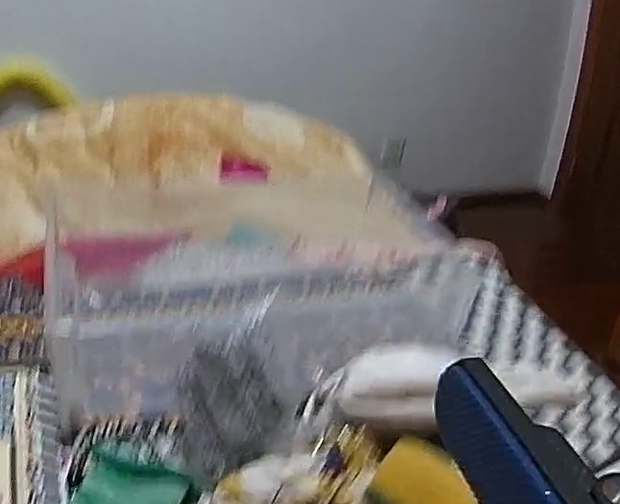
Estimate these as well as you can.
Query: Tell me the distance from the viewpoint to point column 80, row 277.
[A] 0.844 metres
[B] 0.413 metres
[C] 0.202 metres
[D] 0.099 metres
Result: [B] 0.413 metres
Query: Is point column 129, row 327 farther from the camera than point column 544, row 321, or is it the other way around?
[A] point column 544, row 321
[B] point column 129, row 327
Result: [A] point column 544, row 321
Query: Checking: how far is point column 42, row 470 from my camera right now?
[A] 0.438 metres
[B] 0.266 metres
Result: [B] 0.266 metres
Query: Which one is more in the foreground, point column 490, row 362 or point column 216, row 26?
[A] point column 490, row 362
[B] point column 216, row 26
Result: [A] point column 490, row 362
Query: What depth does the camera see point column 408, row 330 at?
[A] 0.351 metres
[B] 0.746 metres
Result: [A] 0.351 metres
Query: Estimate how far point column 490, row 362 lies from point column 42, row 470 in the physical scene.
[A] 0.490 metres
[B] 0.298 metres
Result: [B] 0.298 metres
